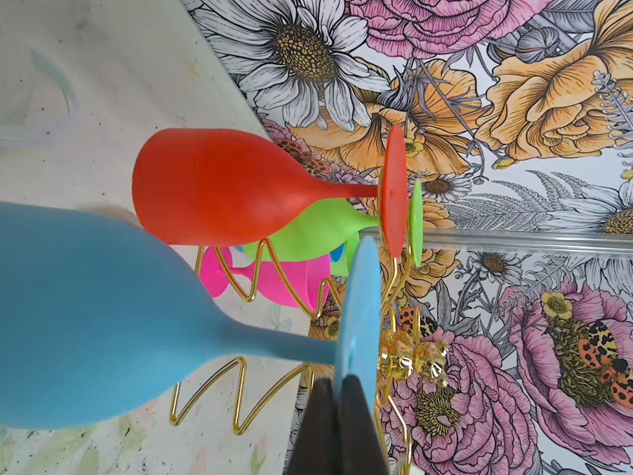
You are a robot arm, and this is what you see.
range to the spot at column 353, row 388 (mm) = 91
range to the spot at column 243, row 164 (mm) = 225
range to the spot at column 472, row 305 (mm) = 867
